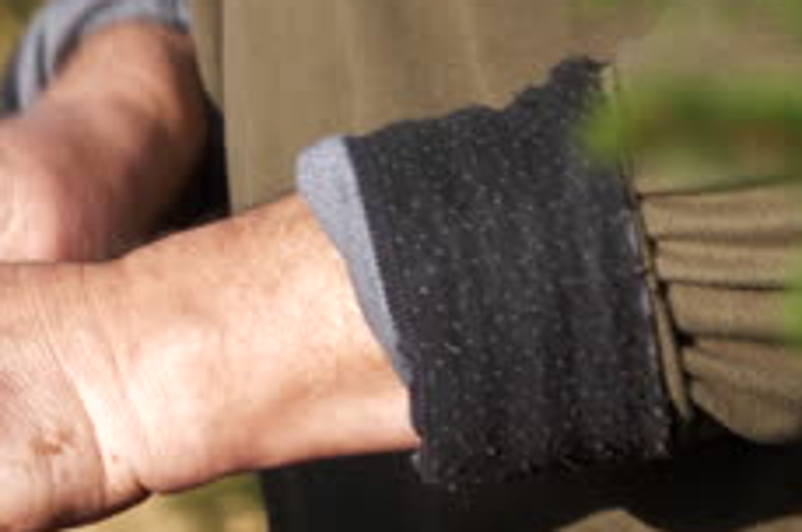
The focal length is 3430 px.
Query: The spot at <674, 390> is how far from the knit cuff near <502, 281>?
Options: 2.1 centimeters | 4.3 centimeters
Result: 4.3 centimeters
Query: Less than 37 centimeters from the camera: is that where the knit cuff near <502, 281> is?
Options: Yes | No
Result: No
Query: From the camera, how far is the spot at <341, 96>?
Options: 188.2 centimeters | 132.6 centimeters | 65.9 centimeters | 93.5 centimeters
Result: 93.5 centimeters
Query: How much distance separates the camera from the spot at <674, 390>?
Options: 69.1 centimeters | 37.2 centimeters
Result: 69.1 centimeters
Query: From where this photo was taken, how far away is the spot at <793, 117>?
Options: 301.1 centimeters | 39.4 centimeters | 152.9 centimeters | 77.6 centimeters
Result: 39.4 centimeters
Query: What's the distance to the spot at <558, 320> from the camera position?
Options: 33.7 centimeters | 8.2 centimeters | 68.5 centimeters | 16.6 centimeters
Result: 68.5 centimeters
